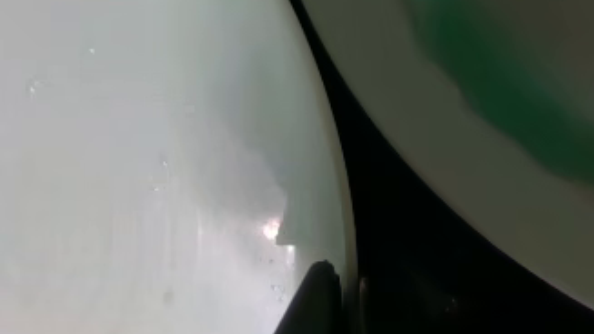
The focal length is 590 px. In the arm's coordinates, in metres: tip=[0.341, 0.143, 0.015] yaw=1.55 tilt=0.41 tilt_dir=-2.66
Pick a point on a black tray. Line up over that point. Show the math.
Black tray: pixel (489, 333)
Spot straight below the gripper: (352, 275)
Gap right in the image ≈ 0.025 m
Gap up in the image ≈ -0.008 m
Image right, in the arm's axes = (cos(yaw), sin(yaw)) = (cos(1.55), sin(1.55)) = (0.021, 1.000)
Image up, in the arm's axes = (-sin(yaw), cos(yaw)) = (-1.000, 0.021)
Move = gap right * image right + gap up * image up = 0.025 * (0.021, 1.000) + (-0.008) * (-1.000, 0.021) = (0.009, 0.025) m
Target = tip + move = (0.341, 0.143) + (0.009, 0.025) = (0.350, 0.168) m
Length of the move = sqrt(0.009^2 + 0.025^2) = 0.027 m
Lined up before the move (within 0.02 m)? 0.027 >= 0.02, so no
